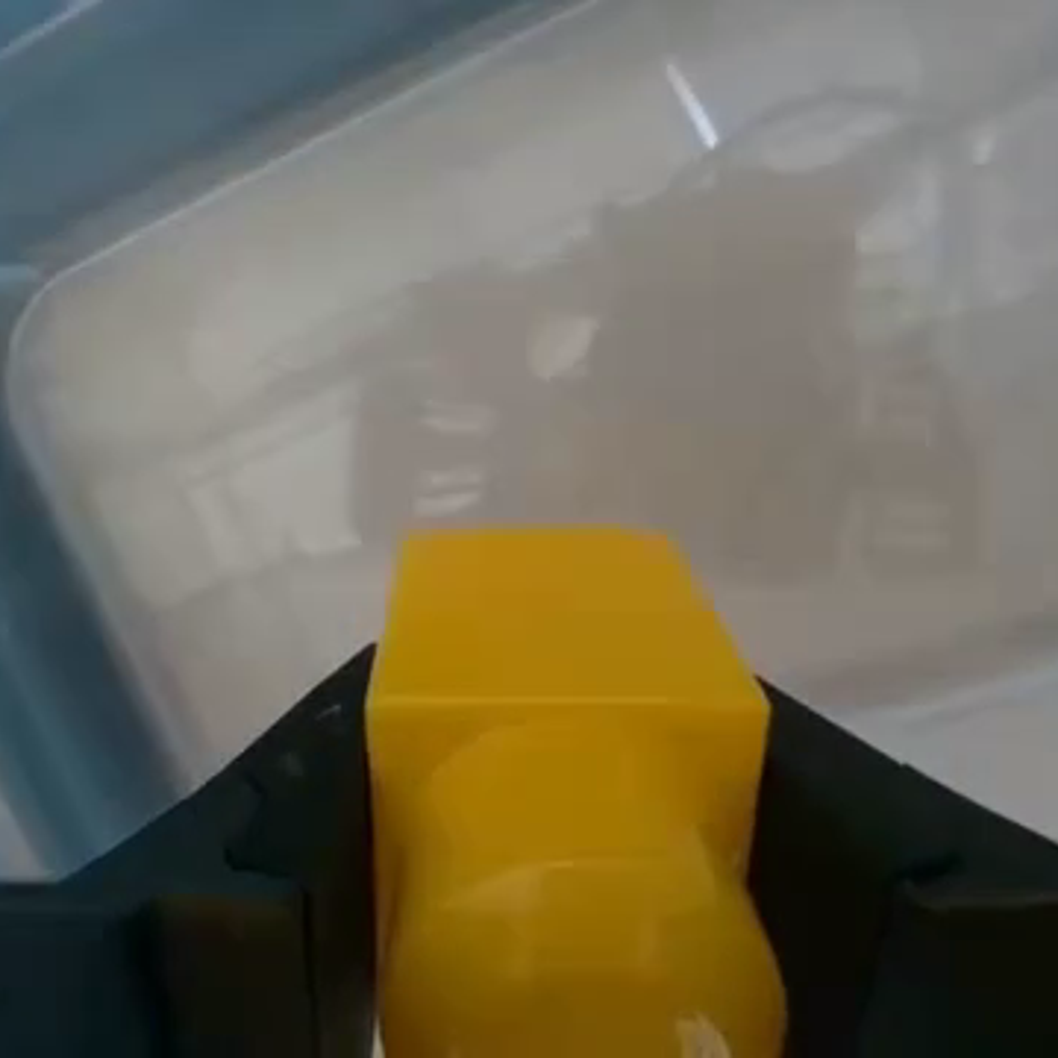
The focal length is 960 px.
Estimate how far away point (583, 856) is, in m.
0.063
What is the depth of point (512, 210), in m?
0.145
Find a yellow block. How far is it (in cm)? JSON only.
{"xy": [565, 700], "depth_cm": 7.3}
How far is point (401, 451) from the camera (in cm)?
15.8
